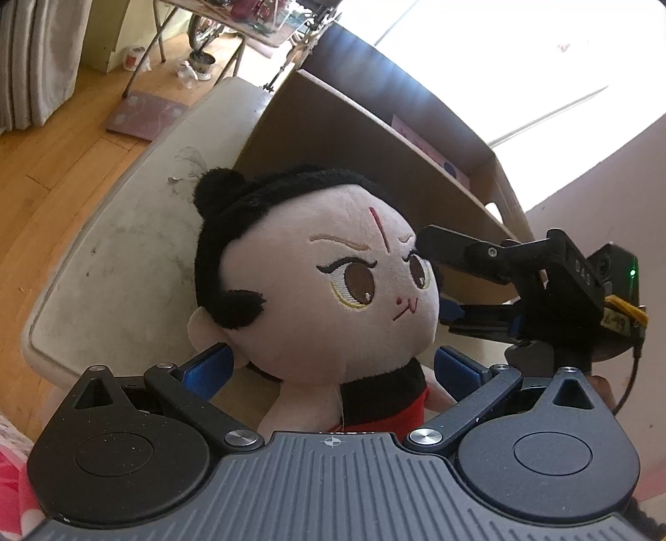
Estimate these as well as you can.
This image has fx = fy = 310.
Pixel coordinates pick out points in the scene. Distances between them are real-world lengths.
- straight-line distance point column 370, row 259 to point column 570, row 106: 172.7 centimetres
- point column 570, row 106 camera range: 108.6 centimetres
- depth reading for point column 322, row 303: 13.3 centimetres
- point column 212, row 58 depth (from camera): 101.1 centimetres
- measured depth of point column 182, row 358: 17.4 centimetres
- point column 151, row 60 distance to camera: 85.7 centimetres
